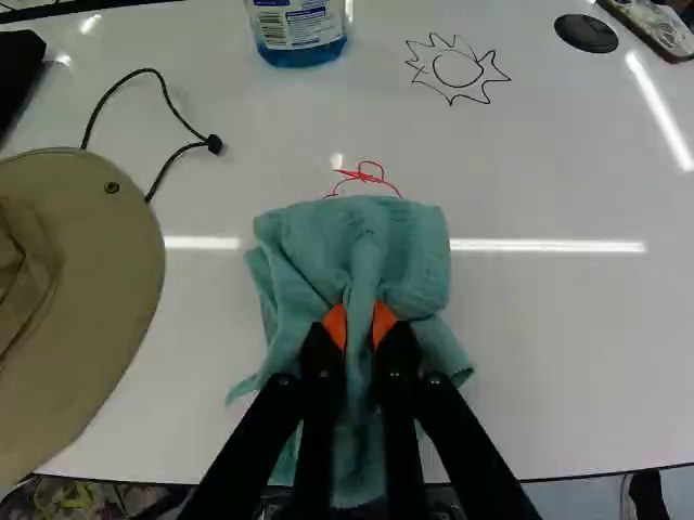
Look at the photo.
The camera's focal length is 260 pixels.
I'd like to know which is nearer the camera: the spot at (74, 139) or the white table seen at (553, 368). The white table seen at (553, 368).
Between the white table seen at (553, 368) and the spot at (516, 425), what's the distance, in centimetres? 5.4 cm.
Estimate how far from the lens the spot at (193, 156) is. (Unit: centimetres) 27.4 cm.
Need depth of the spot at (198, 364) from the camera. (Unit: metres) 0.204 m.
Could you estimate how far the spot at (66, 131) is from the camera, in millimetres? 290 mm.
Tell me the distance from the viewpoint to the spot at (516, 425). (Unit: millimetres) 188 mm.
